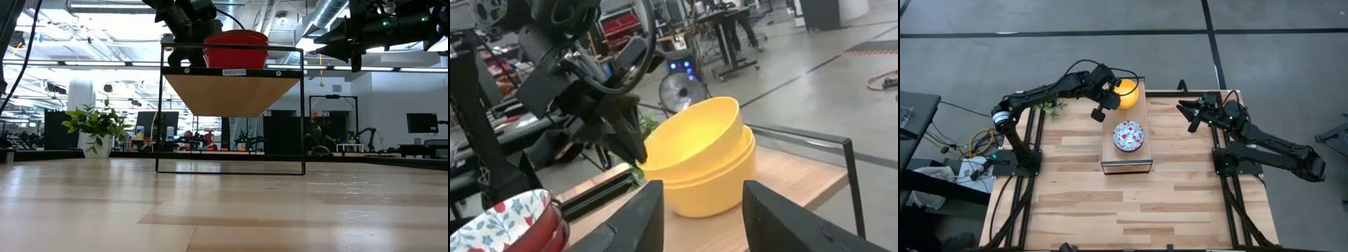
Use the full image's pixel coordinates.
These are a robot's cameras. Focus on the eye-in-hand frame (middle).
[INFO] end effector to the yellow bowls at <700, 161> axial (millimeters): 176
